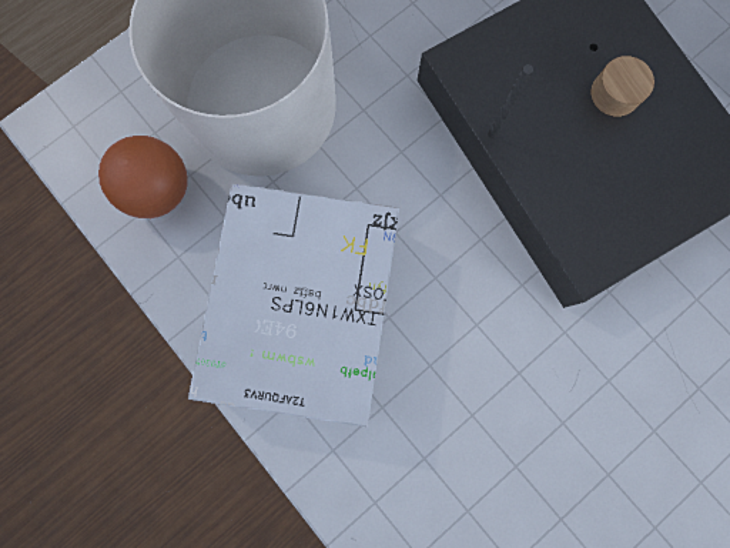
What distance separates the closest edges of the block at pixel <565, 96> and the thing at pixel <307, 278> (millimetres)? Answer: 56
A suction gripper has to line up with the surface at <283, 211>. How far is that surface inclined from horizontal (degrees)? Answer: 0
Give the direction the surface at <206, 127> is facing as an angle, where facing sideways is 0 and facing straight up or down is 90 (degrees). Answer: 0
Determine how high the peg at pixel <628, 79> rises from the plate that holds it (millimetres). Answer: 13
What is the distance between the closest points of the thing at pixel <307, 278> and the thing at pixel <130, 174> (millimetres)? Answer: 30
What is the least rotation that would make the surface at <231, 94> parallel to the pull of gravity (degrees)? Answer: 90
